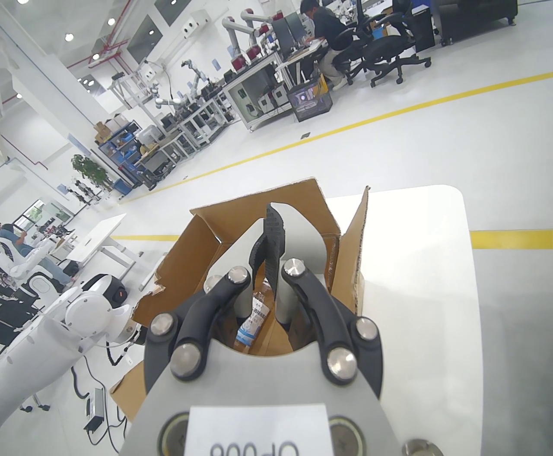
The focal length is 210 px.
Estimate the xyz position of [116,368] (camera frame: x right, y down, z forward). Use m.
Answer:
(-1.206, 1.159, 1.577)

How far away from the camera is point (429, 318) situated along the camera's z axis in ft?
1.107

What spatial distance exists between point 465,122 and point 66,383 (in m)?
4.071

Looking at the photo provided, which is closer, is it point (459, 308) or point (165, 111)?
point (459, 308)

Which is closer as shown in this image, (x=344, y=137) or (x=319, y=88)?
(x=344, y=137)

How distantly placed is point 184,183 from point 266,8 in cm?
394.2

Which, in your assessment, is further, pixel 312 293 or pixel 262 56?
pixel 262 56

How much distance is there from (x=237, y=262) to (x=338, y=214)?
21.76 inches

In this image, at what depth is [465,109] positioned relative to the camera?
1.475 m

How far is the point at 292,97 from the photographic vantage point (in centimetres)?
284.9

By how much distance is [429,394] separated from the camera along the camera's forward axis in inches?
10.92

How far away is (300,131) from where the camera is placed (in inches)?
109.77

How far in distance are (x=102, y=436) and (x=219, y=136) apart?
17.413 feet

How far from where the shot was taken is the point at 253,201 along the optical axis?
37.4 cm

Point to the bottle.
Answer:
(252, 320)

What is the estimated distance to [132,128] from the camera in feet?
16.790

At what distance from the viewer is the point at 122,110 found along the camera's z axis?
17.417 ft

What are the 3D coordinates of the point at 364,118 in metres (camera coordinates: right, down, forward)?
(1.045, -1.135, 2.153)
